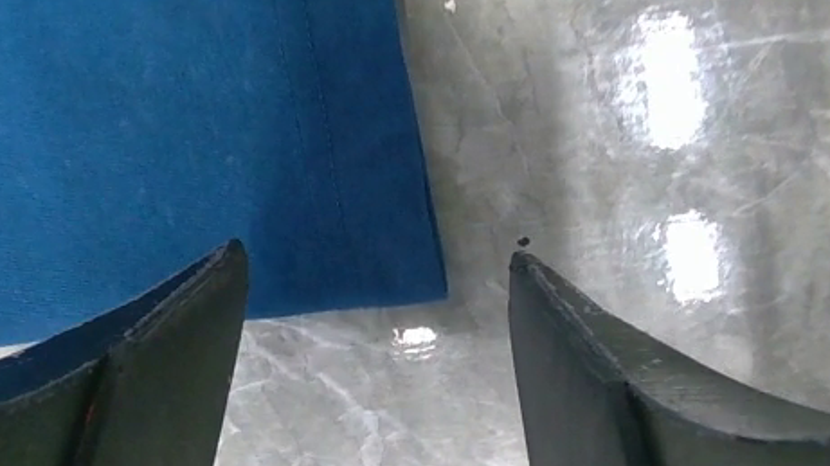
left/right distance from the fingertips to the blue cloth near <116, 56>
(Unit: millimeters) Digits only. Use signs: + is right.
-59
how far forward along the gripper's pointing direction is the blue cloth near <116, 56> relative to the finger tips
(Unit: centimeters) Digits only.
4.0
